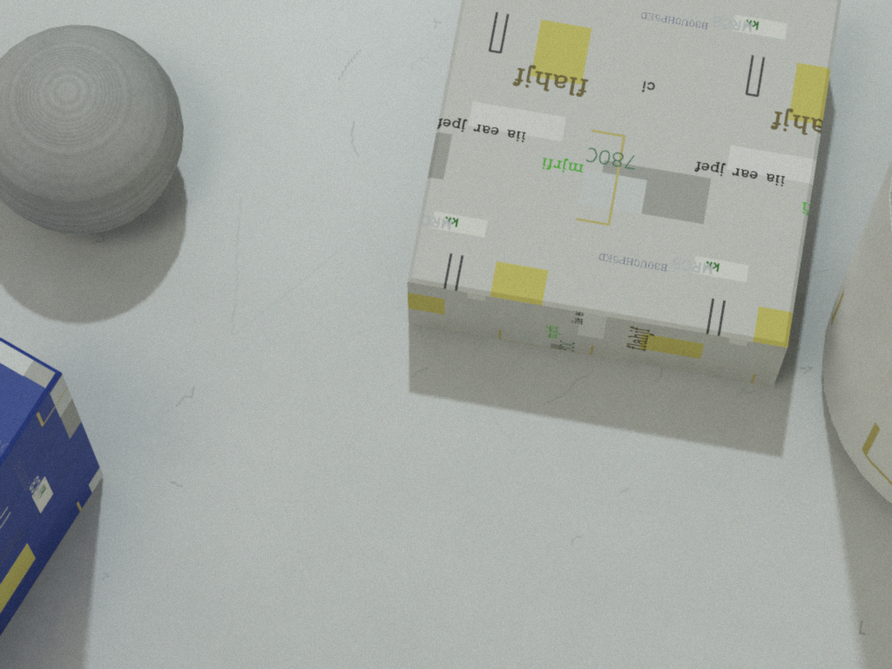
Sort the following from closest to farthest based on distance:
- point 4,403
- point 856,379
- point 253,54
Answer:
point 4,403 < point 856,379 < point 253,54

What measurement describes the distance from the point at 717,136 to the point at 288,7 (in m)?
0.102

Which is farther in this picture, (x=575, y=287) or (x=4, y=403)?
(x=575, y=287)

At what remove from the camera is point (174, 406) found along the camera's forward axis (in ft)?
2.128

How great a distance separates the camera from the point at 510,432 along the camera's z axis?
2.123ft

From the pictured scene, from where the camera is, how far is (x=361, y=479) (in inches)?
25.35

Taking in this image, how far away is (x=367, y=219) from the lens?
0.661 metres

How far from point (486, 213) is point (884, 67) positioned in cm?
10.0

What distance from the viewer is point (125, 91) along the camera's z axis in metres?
0.626

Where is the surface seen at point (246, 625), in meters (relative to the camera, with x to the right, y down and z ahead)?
(-0.040, 0.059, 0.635)

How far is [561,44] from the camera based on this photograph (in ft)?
2.103

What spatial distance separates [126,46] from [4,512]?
0.105 meters

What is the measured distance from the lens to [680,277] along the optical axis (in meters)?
0.626

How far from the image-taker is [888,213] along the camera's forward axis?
1.811ft

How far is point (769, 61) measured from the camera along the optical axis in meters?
0.640

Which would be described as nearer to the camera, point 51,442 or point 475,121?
point 51,442

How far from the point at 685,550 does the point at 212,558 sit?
9.6cm

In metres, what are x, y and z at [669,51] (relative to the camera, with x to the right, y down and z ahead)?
(0.046, -0.058, 0.641)

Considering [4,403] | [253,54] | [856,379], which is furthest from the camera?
[253,54]

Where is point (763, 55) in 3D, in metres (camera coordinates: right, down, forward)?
(0.065, -0.057, 0.641)

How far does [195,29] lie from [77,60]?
0.171 feet

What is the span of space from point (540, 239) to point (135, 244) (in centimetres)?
8.9
